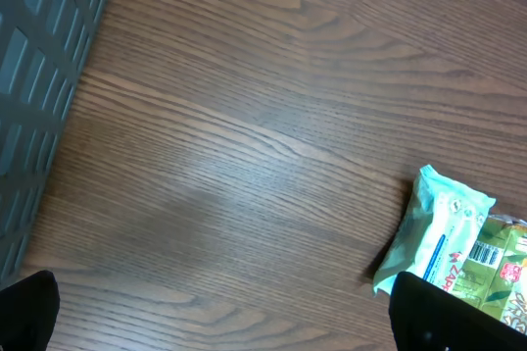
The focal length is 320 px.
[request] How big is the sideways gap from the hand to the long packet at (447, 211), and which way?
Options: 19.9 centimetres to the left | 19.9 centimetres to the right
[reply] 19.9 centimetres to the right
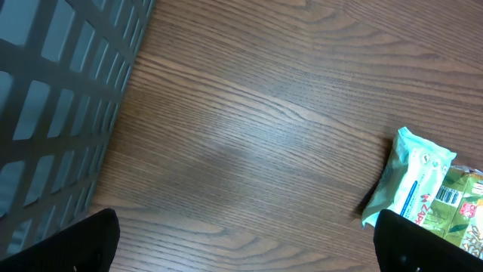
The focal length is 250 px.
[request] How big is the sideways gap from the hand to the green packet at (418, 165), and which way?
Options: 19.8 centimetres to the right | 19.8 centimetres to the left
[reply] 19.8 centimetres to the right
